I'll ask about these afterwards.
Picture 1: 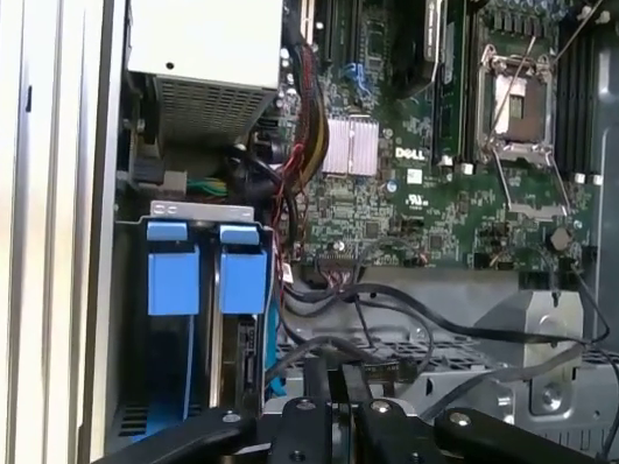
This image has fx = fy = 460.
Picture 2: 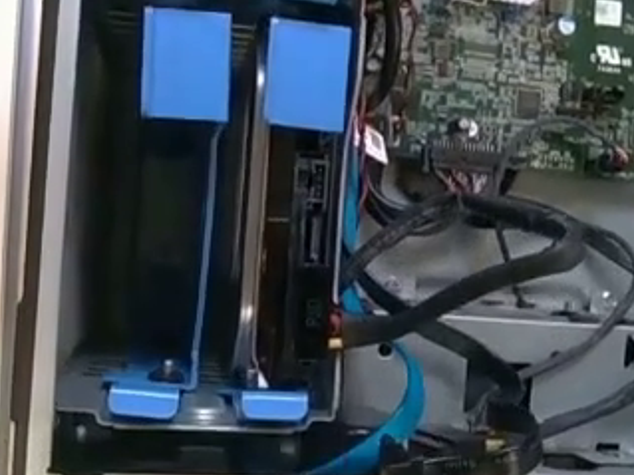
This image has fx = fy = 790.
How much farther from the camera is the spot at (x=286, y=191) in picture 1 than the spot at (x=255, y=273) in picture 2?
7.4 cm

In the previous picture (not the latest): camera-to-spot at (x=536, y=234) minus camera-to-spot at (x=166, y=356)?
8.5 cm

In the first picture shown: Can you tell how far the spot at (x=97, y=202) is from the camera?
17.5 cm

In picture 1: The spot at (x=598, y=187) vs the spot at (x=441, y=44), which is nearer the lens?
the spot at (x=441, y=44)

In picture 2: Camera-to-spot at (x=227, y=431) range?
19.0 cm

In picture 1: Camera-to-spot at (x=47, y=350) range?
31.7 cm

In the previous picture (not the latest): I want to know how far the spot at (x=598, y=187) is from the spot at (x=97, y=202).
43.4 cm

